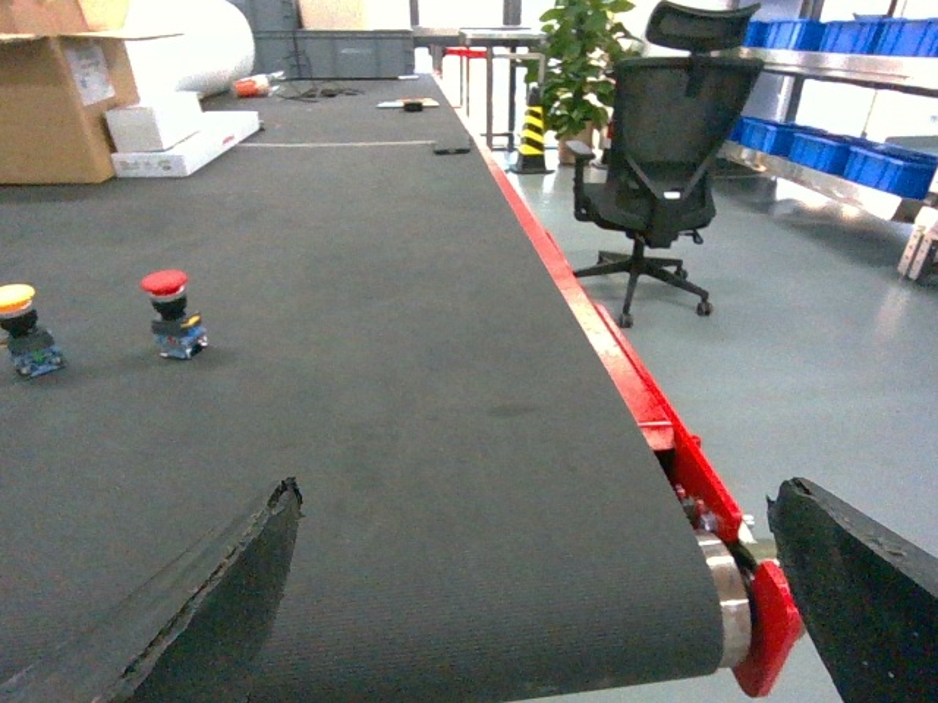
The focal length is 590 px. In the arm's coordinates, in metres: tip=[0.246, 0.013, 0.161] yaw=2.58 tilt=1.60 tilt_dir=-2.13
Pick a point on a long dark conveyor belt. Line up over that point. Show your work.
Long dark conveyor belt: pixel (368, 381)
Where the gripper would land: below the image
Gap right in the image: about -0.114 m
Gap up in the image: about 0.383 m
Image right, in the arm's axes = (cos(yaw), sin(yaw)) = (cos(2.58), sin(2.58)) = (-0.846, 0.533)
Image up, in the arm's axes = (-sin(yaw), cos(yaw)) = (-0.533, -0.846)
Move = gap right * image right + gap up * image up = -0.114 * (-0.846, 0.533) + 0.383 * (-0.533, -0.846) = (-0.108, -0.385) m
Goal = tip + move = (0.246, 0.013) + (-0.108, -0.385) = (0.138, -0.372) m
Length of the move = sqrt((-0.108)^2 + (-0.385)^2) = 0.400 m
Lined up already (within 0.02 m)? 0.400 >= 0.02, so no
